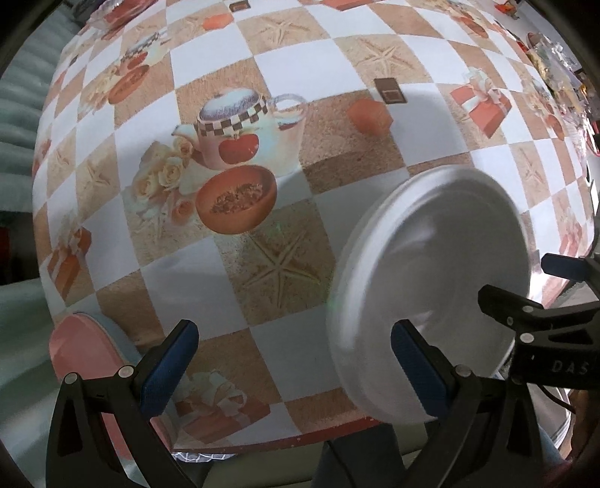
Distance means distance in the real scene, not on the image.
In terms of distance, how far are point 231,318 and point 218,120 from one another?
139 mm

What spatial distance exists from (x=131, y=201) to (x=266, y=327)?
14.1cm

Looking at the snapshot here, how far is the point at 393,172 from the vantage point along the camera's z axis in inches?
5.42

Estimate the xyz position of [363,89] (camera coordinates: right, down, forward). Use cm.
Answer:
(4.9, -11.7, 13.0)

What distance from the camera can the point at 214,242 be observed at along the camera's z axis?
0.477 ft

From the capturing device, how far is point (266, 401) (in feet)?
0.51

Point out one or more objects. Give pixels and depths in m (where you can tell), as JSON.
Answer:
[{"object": "pink plate", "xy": [83, 345]}, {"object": "white plate", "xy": [431, 282], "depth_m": 0.143}]

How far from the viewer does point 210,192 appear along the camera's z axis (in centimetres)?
14.2

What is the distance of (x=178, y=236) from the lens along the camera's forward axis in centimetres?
14.6

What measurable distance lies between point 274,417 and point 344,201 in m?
0.17

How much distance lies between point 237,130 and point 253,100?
0.03m

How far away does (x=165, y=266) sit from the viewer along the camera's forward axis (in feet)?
0.49

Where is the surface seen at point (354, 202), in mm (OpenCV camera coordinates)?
(38, -32, 142)

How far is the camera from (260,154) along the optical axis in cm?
13.9

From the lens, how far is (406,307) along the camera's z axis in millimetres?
144
